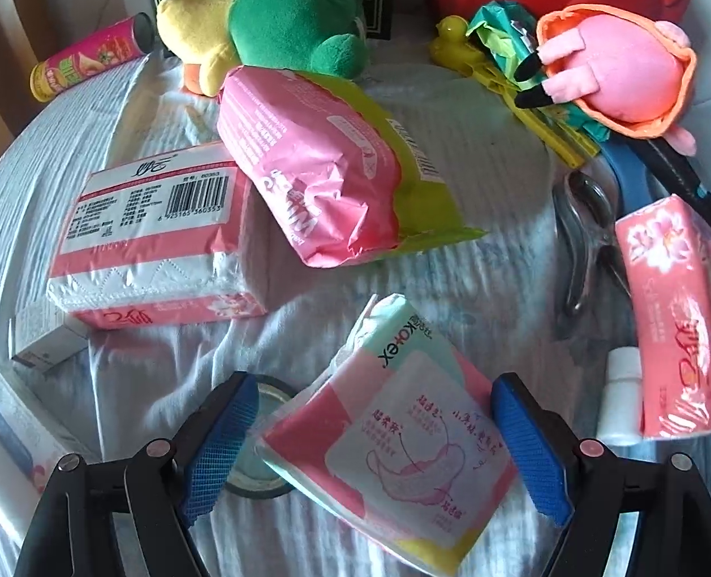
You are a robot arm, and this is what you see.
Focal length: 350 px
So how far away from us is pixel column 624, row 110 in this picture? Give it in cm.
15.7 cm.

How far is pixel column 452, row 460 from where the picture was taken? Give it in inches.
3.7 in.

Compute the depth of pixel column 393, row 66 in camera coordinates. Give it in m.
0.273 m.

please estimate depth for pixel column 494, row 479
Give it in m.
0.096 m.

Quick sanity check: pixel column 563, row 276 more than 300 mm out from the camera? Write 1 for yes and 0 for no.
0

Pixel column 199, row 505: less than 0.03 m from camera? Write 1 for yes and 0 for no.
0

